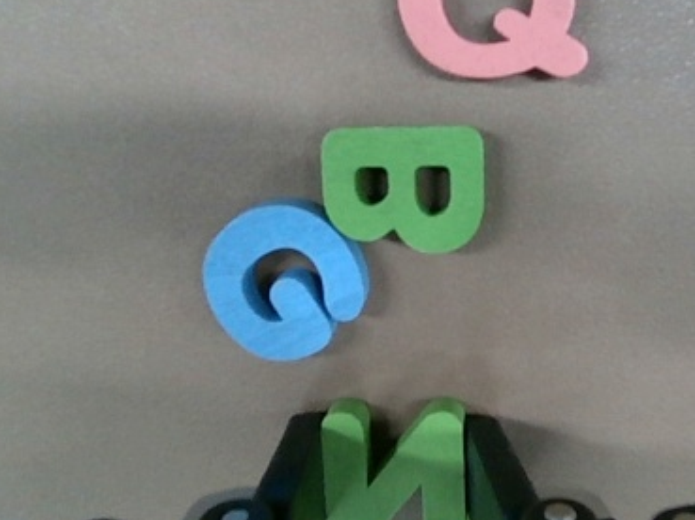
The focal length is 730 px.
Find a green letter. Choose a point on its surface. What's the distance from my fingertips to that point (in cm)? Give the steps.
Where the fingertips would meet: pixel (399, 455), depth ≈ 16.4 cm
Green letter: pixel (428, 458), depth ≈ 14.6 cm
Forward = object depth - fingertip depth = 14.6 - 16.4 = -1.8 cm
Right of the fingertips ≈ 0.7 cm
Down from the fingertips ≈ -0.6 cm
Total distance = sqrt(forward^2 + right^2 + down^2) = sqrt((-1.8)^2 + 0.7^2 + (-0.6)^2) = 2.0 cm
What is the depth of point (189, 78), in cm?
14.7
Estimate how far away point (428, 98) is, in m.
0.145
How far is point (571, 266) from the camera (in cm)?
14.8
